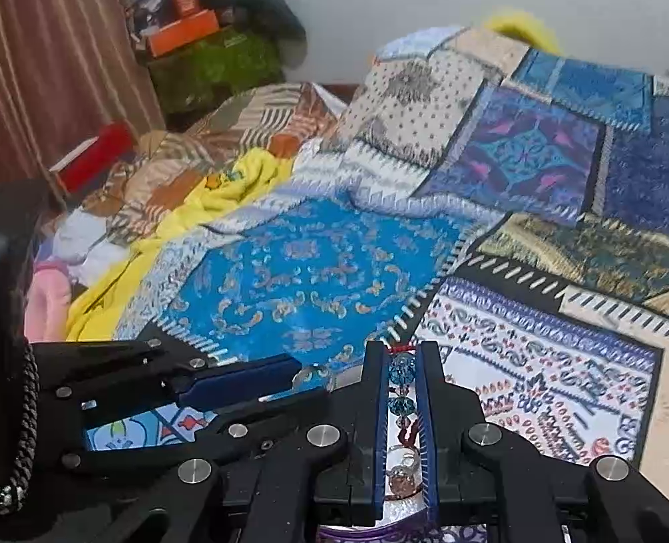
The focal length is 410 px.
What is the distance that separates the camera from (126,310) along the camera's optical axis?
0.432 meters

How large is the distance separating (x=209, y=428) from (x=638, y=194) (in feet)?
1.755

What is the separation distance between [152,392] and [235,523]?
10.5 centimetres

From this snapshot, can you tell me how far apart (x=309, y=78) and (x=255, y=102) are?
0.734 metres

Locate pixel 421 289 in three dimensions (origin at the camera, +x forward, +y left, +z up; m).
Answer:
(0.304, -0.065, -0.014)

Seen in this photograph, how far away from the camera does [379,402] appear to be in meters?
0.091

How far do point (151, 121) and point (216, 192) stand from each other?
1.435 meters

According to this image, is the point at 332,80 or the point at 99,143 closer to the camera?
the point at 99,143

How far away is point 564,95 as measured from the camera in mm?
570

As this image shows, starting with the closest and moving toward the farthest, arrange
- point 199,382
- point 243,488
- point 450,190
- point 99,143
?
point 243,488 < point 199,382 < point 450,190 < point 99,143

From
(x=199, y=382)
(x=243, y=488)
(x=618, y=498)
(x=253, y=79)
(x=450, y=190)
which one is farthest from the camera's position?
(x=253, y=79)

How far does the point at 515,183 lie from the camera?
0.459 m

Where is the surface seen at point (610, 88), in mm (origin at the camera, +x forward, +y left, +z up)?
(558, -482, 328)

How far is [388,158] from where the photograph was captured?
533 mm

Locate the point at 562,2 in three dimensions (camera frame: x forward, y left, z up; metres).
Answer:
(0.953, -0.699, 0.866)

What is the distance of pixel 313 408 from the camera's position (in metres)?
0.158

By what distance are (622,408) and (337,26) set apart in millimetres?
1699

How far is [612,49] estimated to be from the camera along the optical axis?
3.152 ft

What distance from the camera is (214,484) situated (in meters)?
0.067

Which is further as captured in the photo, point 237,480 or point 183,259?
point 183,259

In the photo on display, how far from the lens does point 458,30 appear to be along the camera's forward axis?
676mm

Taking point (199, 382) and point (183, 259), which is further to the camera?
point (183, 259)

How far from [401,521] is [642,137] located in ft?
2.072
